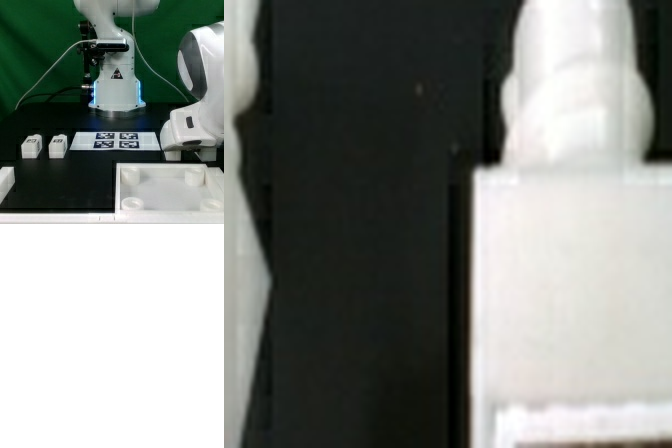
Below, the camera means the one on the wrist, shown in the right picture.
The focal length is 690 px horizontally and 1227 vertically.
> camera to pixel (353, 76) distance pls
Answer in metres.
0.135
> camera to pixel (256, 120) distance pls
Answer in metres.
0.133
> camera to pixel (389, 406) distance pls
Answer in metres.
0.113
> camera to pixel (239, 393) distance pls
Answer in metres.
0.111
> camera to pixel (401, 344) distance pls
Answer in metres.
0.117
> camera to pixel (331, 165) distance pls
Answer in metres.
0.129
